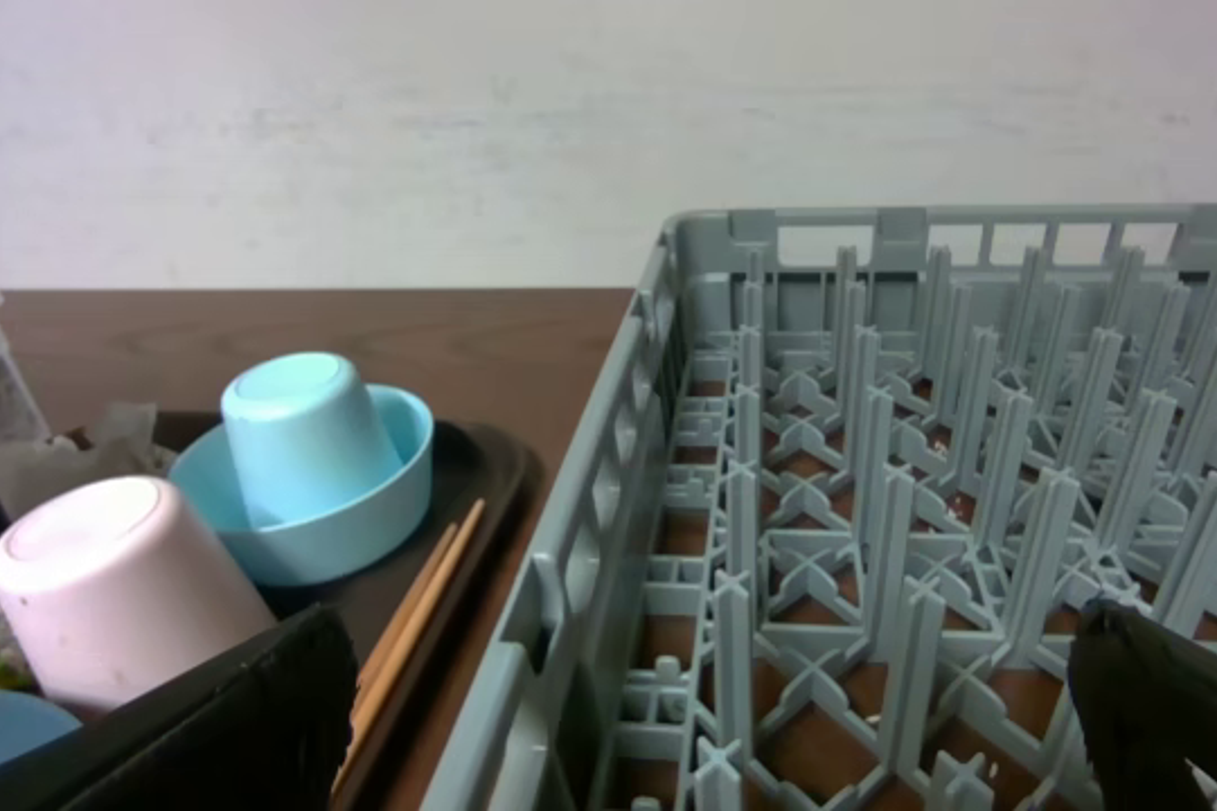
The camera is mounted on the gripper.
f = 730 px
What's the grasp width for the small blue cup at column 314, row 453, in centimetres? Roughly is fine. 6 centimeters
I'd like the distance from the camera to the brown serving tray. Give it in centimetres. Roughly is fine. 40 centimeters
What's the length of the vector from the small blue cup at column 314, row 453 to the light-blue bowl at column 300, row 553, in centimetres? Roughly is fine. 5 centimeters
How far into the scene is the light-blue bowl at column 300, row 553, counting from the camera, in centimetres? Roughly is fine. 32 centimeters
